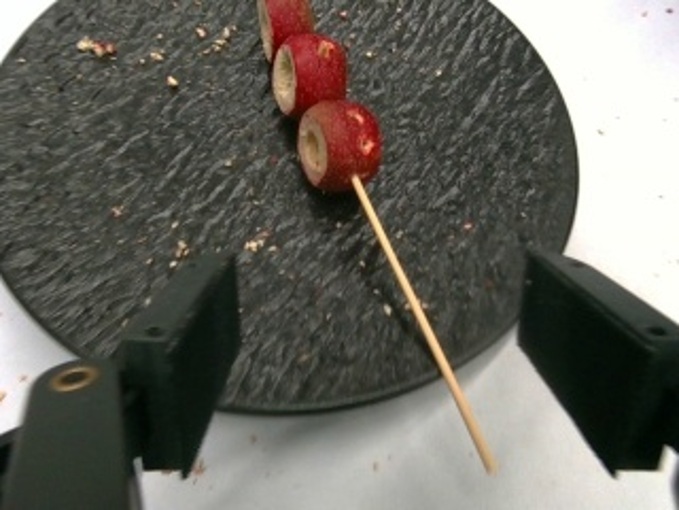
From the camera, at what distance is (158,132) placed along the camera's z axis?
0.551ft

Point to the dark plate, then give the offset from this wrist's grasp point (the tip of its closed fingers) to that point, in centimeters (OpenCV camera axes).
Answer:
(94,192), offset (-8.9, -2.8, 3.8)

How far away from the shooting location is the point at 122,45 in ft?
0.587

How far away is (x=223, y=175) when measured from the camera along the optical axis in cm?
16.4

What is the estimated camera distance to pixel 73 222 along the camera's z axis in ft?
0.472

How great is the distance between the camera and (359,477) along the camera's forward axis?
136 millimetres

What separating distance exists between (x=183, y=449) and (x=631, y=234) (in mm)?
181

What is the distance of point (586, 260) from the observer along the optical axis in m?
0.175

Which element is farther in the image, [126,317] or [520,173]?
[520,173]

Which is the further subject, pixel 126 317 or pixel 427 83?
pixel 427 83

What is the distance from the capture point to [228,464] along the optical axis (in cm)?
13.4

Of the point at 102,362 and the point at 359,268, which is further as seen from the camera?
the point at 359,268

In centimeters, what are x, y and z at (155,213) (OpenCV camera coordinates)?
(-6.2, -1.4, 15.3)

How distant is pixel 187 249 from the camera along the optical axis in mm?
149

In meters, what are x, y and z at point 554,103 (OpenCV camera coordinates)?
(0.082, -0.058, 0.175)

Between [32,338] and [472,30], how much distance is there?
0.660ft

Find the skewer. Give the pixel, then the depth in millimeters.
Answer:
[416,313], 132 millimeters

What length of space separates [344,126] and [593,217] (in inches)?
4.28

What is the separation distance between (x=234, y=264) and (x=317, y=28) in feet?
0.471
